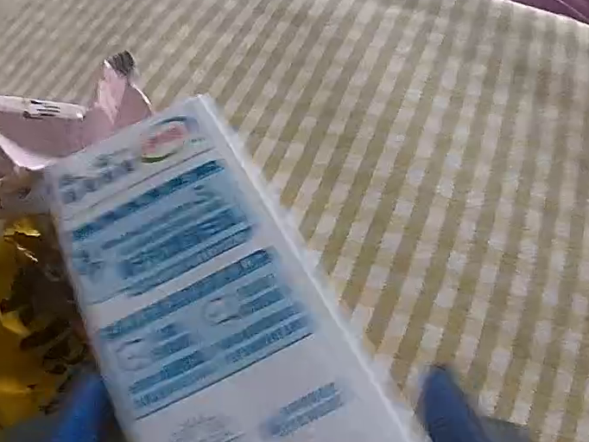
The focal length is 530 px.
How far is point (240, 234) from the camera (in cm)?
11.5
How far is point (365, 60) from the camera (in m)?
0.18
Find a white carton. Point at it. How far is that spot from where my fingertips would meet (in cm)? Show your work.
Where the fingertips would meet: pixel (271, 386), depth ≈ 12.9 cm
White carton: pixel (214, 311), depth ≈ 10.6 cm
Forward = object depth - fingertip depth = 10.6 - 12.9 = -2.3 cm
Right of the fingertips ≈ -1.2 cm
Down from the fingertips ≈ -2.2 cm
Total distance = √(forward² + right² + down²) = √((-2.3)² + (-1.2)² + (-2.2)²) = 3.4 cm
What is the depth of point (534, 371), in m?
0.12
